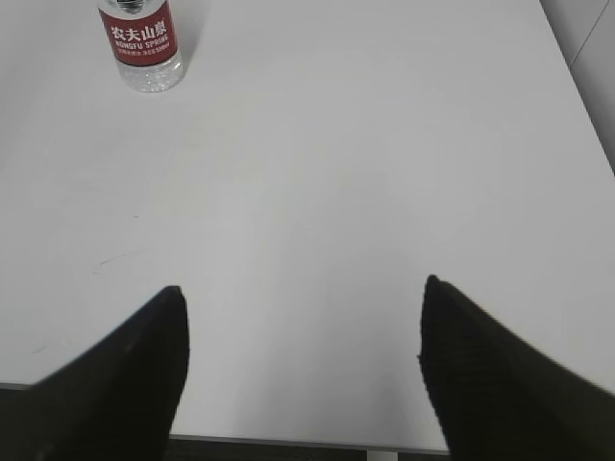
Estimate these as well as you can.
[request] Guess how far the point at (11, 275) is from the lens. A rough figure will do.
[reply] Roughly 36 centimeters
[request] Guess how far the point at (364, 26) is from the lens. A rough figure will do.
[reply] Roughly 56 centimeters
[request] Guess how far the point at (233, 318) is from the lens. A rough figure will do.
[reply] Roughly 35 centimeters
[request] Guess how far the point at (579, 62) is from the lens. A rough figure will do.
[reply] Roughly 56 centimeters
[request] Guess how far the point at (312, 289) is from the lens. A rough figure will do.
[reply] Roughly 36 centimeters
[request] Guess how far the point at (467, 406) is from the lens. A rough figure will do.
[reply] Roughly 9 centimeters
